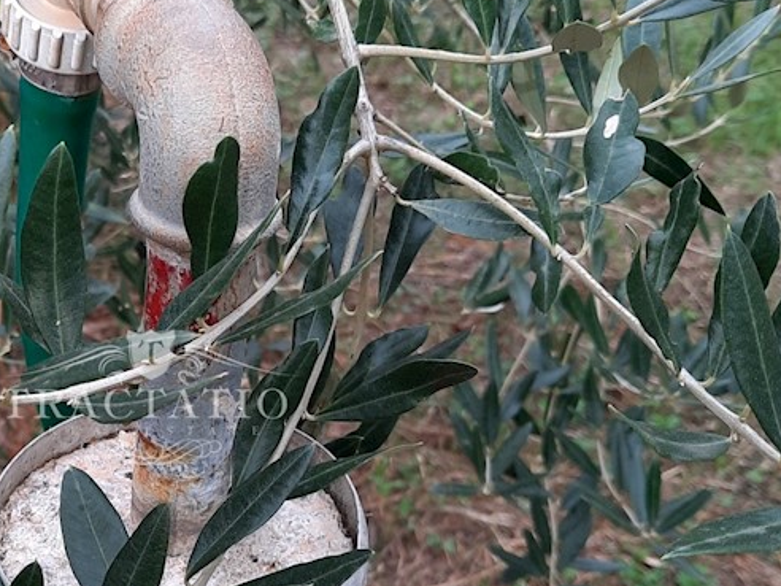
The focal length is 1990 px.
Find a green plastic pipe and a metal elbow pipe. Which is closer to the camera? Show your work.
Green plastic pipe: at (35, 153), depth: about 64.2 cm
Metal elbow pipe: at (178, 131), depth: about 53.8 cm
Comparison: 53.8 < 64.2
Closer to the camera: metal elbow pipe
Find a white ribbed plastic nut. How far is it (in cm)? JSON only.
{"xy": [38, 26], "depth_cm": 60.6}
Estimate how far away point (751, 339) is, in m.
0.531
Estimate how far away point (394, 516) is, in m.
1.537
